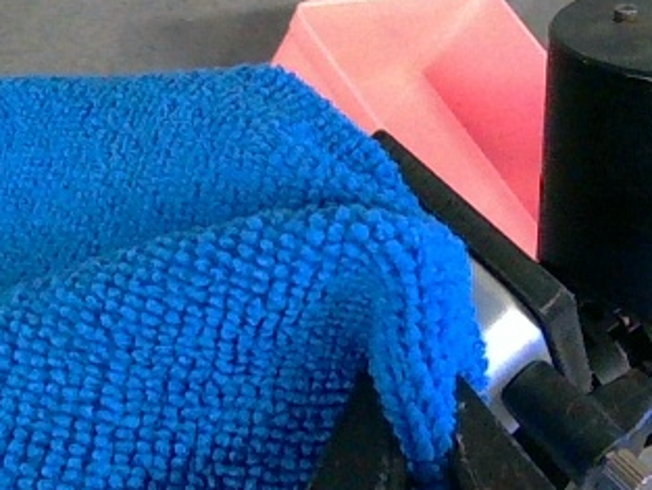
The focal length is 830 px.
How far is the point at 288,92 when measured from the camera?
143 millimetres

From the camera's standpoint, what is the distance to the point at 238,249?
0.10 metres

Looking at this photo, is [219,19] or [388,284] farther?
[219,19]

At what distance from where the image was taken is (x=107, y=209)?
145 millimetres

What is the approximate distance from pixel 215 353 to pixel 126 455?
0.01 metres

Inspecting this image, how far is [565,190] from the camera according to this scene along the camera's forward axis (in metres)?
0.18

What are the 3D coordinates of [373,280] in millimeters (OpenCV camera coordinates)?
(5, 4, 91)

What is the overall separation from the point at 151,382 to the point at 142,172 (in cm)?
5.8

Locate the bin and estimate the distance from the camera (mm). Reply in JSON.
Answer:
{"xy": [442, 76], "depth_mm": 737}

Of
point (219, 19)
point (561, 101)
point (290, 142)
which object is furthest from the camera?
point (219, 19)

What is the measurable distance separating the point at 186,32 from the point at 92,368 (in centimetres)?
54.8

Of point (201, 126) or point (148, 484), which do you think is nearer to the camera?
point (148, 484)

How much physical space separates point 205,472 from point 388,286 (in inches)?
1.21

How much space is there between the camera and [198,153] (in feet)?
0.46

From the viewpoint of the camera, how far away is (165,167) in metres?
0.14

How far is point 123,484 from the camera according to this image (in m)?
0.10

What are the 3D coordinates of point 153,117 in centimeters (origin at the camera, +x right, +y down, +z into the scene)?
(-3.2, -2.4, 15.3)

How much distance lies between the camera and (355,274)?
0.09 m

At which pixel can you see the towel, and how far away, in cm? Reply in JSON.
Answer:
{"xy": [17, 378], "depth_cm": 9.9}
